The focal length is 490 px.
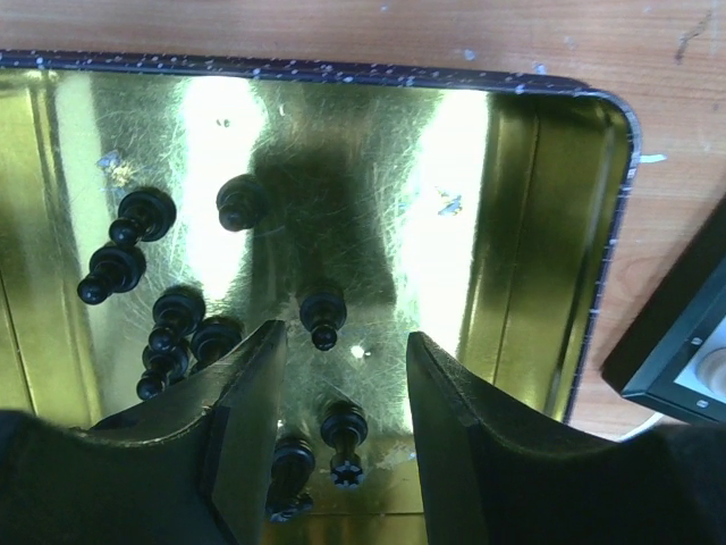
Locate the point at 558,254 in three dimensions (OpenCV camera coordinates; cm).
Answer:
(5.3, -0.5, 13.5)

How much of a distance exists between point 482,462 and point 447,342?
11.2 cm

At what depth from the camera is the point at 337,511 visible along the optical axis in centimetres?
20.0

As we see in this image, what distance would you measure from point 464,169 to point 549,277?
42 millimetres

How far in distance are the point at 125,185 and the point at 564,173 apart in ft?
0.415

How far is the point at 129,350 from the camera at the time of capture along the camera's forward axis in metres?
0.166

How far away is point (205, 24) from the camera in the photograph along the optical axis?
0.136 meters

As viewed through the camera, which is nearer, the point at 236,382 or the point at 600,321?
the point at 236,382

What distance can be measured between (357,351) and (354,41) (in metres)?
0.100

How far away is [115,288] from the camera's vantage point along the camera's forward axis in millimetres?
146

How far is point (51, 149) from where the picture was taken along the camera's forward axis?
0.140 m

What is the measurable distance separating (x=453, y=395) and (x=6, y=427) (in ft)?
0.240

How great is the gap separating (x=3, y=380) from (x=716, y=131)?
0.804ft

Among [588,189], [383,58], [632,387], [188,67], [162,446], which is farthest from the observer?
[632,387]

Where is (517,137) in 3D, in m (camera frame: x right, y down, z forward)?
(0.047, -0.041, 0.151)

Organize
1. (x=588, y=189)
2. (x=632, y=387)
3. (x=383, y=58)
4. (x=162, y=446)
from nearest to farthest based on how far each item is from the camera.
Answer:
(x=162, y=446) → (x=588, y=189) → (x=383, y=58) → (x=632, y=387)

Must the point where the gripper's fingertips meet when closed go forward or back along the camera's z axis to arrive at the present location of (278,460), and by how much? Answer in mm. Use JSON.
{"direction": "forward", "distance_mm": 30}

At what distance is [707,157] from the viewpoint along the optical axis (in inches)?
6.43

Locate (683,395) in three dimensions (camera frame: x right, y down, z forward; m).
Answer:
(0.115, 0.044, 0.178)

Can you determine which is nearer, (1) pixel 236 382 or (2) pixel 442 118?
(1) pixel 236 382

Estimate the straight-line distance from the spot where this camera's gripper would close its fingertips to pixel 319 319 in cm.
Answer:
1.1

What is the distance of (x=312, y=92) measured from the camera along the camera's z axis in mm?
141

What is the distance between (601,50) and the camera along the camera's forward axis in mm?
148

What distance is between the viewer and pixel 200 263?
0.157 metres

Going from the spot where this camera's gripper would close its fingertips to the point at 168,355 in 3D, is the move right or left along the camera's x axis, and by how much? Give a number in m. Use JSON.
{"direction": "left", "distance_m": 0.058}

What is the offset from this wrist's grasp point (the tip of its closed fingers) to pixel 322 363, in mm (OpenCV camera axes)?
(-9, 13, 25)
